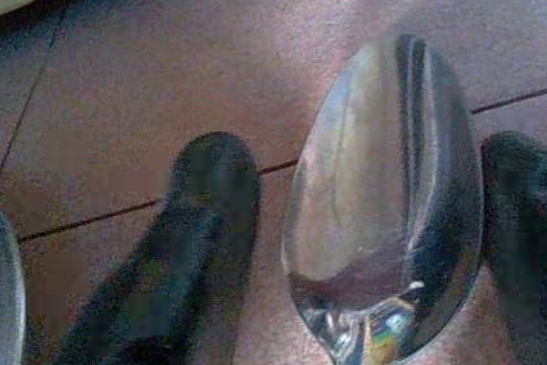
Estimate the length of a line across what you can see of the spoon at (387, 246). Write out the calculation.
Actual size ≈ 3.8 cm
Edge pixels: (284, 243), (480, 249)
Apparent size = sqrt((480 - 284)^2 + (249 - 243)^2) = 196 px
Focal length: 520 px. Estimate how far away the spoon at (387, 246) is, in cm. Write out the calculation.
Distance = focal length * actual size / apparent size = 520 * 3.8 / 196 = 10.1 cm
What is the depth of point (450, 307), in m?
0.092
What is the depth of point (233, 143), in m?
0.103
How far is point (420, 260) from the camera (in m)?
0.089
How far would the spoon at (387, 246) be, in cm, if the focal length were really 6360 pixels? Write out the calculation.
Distance = focal length * actual size / apparent size = 6360 * 3.8 / 196 = 123.3 cm
